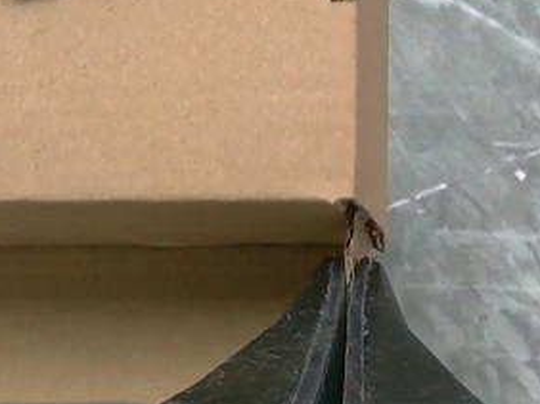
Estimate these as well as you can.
[INFO] farthest of the spot at (456, 110) and the spot at (284, 209): The spot at (456, 110)
[INFO] the spot at (284, 209) to the spot at (504, 25) straight line: 34.7 centimetres
[INFO] lens-to-spot at (531, 85) distance: 41.8 centimetres
